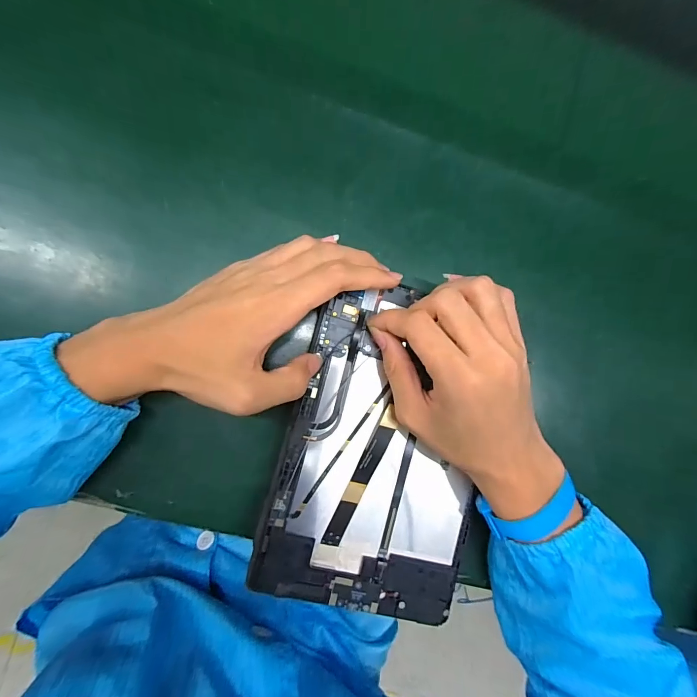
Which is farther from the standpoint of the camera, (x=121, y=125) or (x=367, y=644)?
(x=367, y=644)

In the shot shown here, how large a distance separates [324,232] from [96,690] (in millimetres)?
328

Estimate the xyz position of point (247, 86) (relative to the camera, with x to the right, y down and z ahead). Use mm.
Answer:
(-80, -207, 293)

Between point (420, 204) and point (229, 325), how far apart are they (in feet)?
0.628

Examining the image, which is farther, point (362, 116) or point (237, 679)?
point (362, 116)

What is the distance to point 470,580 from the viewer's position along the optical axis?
310 mm

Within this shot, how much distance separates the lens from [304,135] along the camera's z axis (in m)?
0.303

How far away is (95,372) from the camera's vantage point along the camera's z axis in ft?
0.718

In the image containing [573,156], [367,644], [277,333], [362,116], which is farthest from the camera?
[367,644]

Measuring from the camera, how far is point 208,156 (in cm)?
28.8

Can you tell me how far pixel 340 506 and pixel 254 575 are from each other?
7.5cm

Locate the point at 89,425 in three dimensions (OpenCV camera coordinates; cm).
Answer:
(-15.6, 4.6, 22.3)

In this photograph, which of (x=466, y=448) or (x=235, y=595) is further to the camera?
(x=235, y=595)

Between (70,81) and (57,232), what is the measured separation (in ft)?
0.375

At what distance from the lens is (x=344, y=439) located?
27.5 cm

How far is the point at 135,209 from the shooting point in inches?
11.23

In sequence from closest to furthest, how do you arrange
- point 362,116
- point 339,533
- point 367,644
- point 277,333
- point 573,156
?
point 277,333 → point 339,533 → point 362,116 → point 573,156 → point 367,644

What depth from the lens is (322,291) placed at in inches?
9.36

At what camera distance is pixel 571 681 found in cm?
26.7

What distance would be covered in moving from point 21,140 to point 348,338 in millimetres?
282

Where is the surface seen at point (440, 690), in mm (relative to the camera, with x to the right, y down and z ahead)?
(221, 818, 888)

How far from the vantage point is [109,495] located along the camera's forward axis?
27.3 centimetres

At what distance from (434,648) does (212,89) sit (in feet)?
3.917
